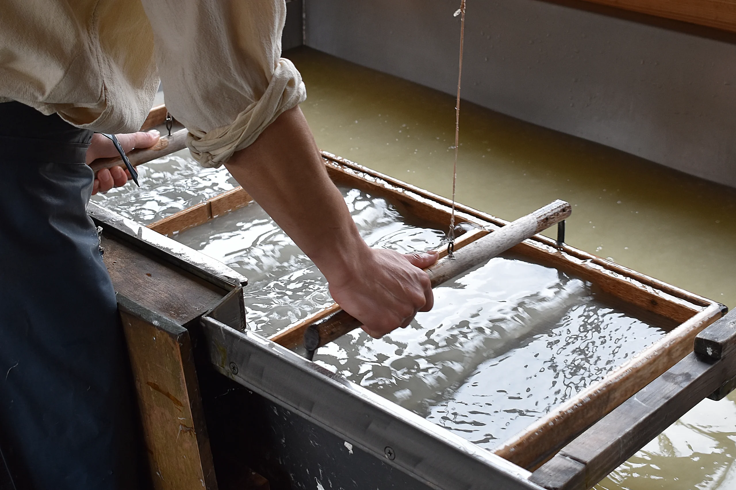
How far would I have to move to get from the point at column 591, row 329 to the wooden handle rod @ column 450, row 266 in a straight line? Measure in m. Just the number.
0.39
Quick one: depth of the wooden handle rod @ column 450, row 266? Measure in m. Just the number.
1.66
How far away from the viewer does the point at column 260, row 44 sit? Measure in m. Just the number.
1.21
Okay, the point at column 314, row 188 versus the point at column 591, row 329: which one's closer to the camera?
point at column 314, row 188
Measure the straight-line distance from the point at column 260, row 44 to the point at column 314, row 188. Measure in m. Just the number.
0.17
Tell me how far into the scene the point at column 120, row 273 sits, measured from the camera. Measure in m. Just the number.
1.44
